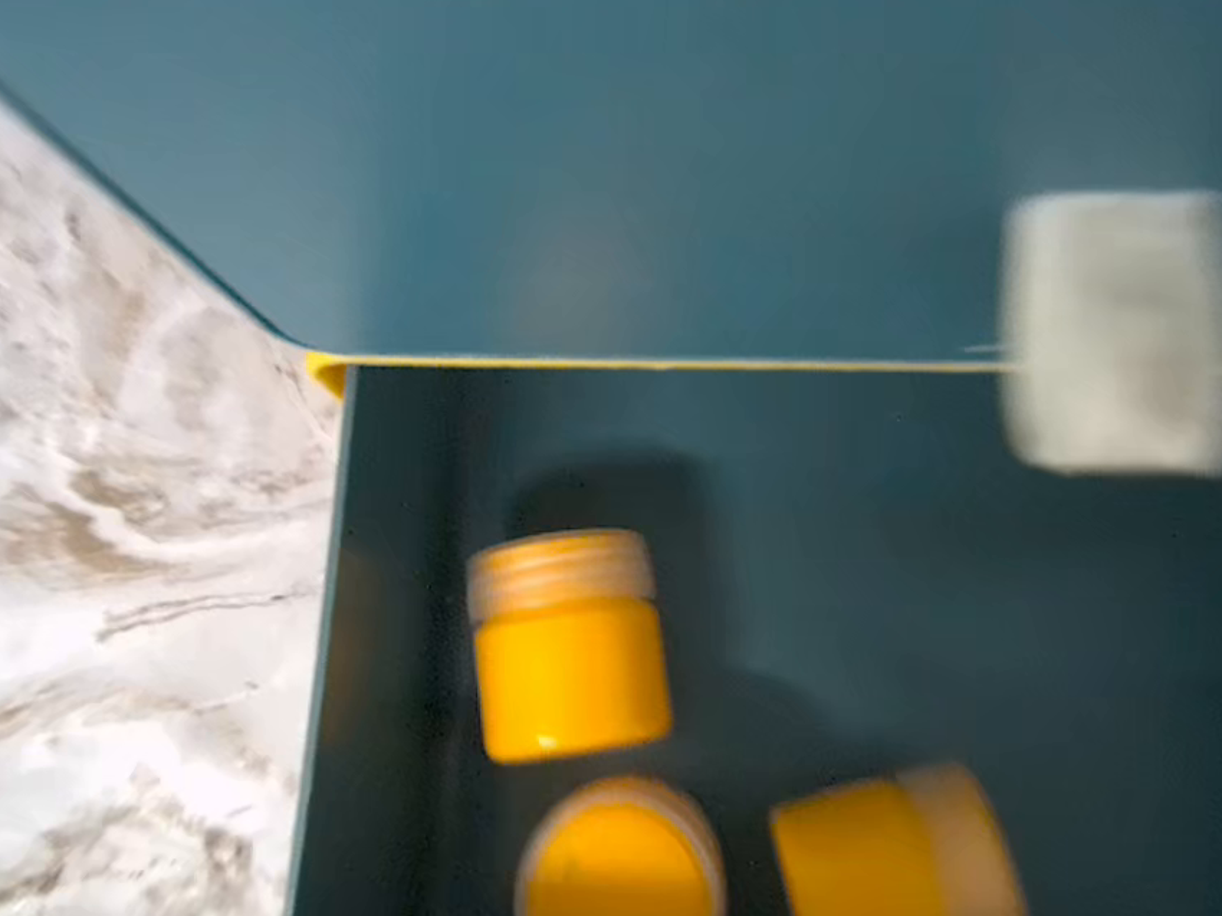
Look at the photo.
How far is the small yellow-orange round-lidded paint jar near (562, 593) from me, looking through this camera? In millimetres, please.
164 millimetres.
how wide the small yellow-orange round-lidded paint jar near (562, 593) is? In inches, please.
1.3 inches.
